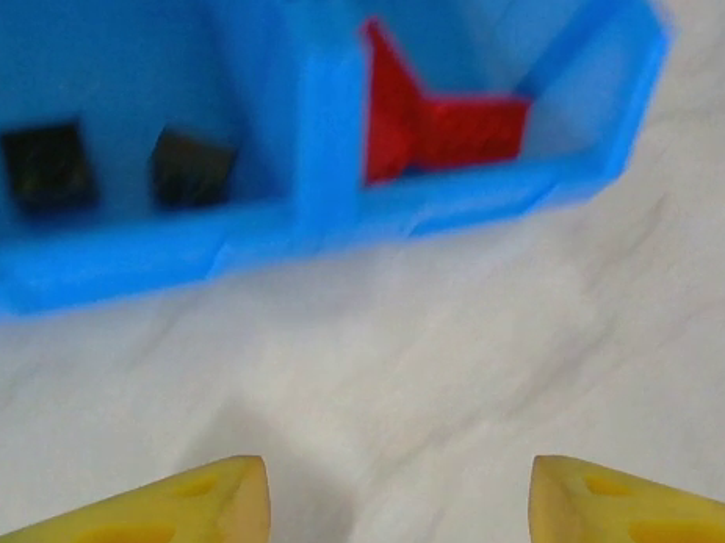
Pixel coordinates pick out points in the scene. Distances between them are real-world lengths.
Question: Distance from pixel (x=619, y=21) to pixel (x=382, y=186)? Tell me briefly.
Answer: Roughly 0.131 m.

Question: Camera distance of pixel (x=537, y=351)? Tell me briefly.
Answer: Maybe 0.306 m.

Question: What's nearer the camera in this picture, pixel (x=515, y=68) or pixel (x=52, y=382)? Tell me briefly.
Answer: I'd say pixel (x=52, y=382).

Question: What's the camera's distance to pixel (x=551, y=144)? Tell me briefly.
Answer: 0.313 m or so.

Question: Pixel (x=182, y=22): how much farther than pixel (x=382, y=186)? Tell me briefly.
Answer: Pixel (x=182, y=22) is farther by 0.065 m.

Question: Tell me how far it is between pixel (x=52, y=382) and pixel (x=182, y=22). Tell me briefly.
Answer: approx 0.185 m

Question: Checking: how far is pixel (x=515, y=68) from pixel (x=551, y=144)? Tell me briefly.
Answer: About 0.052 m, straight-line.

